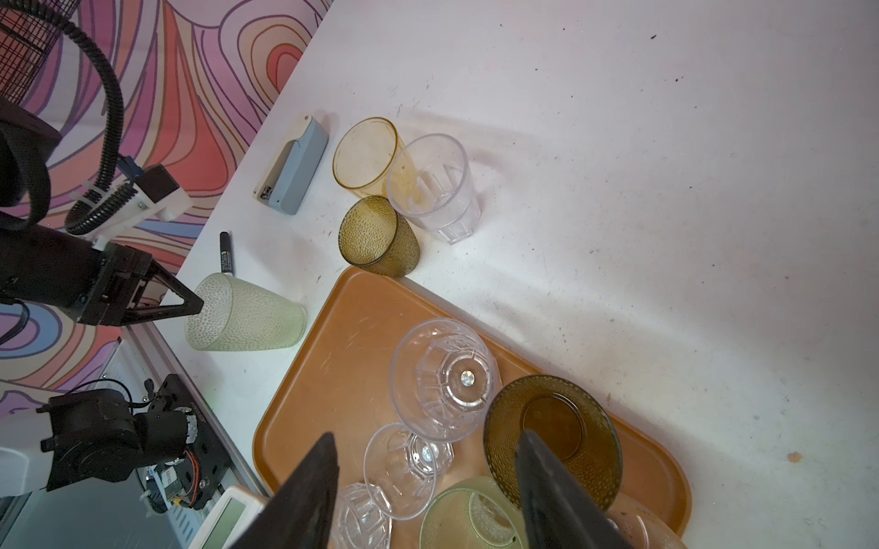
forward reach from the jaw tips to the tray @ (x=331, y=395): 0.206 metres.
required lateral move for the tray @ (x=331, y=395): Left.
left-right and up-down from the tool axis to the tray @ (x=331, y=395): Left: 0.104 metres, down: 0.198 metres.
